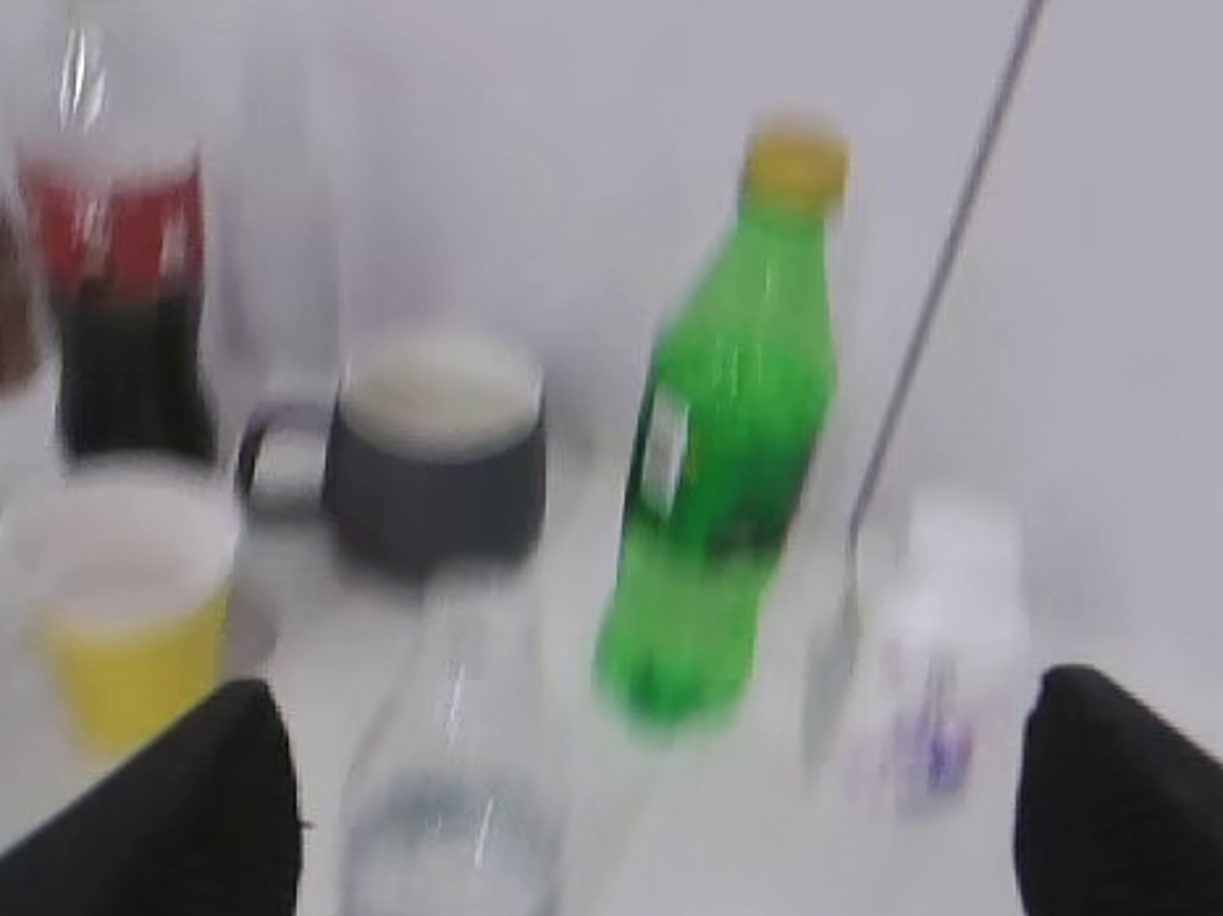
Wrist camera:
Operator: If something is placed just right of the dark grey mug in the picture, is it on the side of the dark grey mug that faces the bright green soda bottle located at [741, 381]?
Robot: yes
Operator: If the bright green soda bottle located at [741, 381] rolls and bumps the dark grey mug, does the dark grey mug get pushed left or right as the camera sees it?
Robot: left
